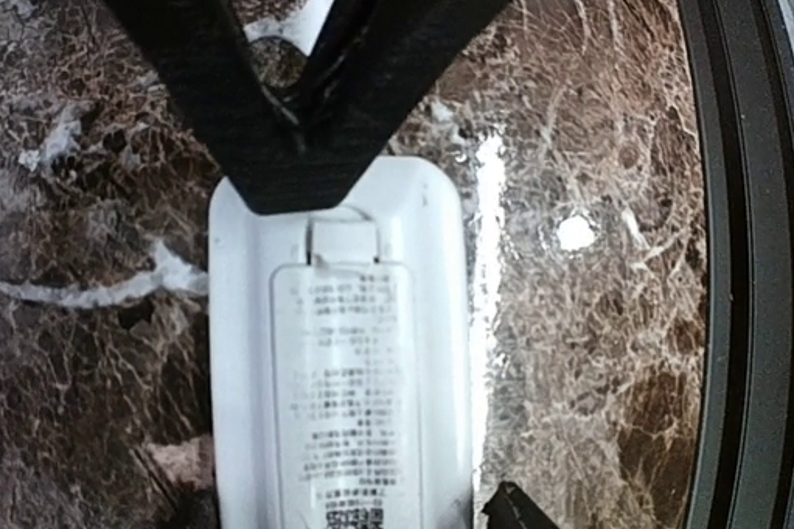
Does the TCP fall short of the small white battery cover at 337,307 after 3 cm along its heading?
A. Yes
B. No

B

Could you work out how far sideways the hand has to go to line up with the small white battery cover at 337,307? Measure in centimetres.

0.4 cm left

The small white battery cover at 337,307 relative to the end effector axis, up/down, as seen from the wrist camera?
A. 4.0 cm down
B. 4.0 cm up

B

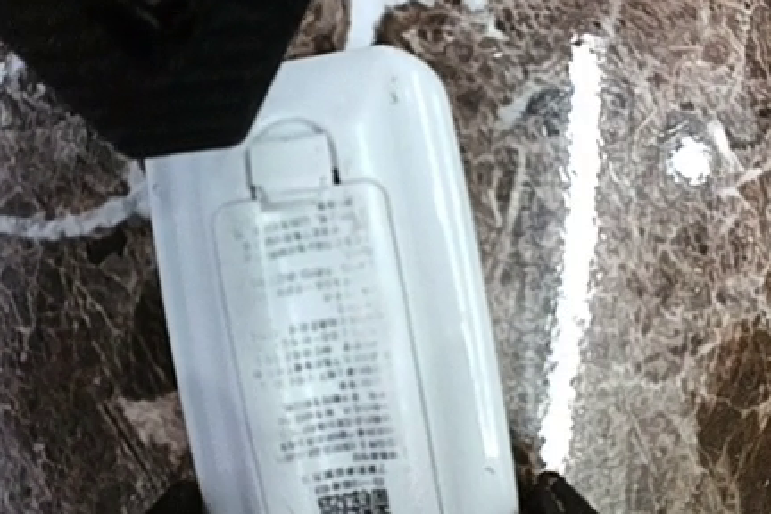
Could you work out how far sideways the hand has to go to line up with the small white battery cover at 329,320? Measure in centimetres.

0.6 cm left

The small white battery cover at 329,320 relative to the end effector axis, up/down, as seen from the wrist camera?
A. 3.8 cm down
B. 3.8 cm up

B

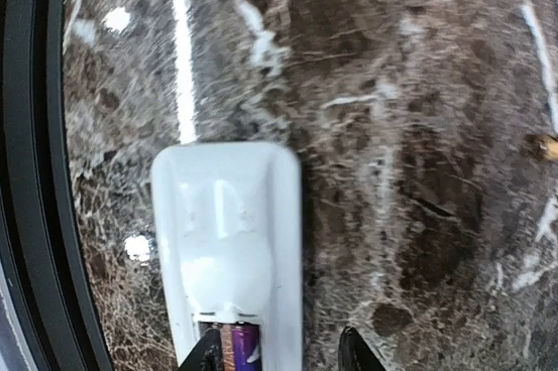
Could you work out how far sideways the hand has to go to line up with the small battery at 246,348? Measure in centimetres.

1.1 cm left

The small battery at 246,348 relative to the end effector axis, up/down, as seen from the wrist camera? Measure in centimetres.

1.4 cm down

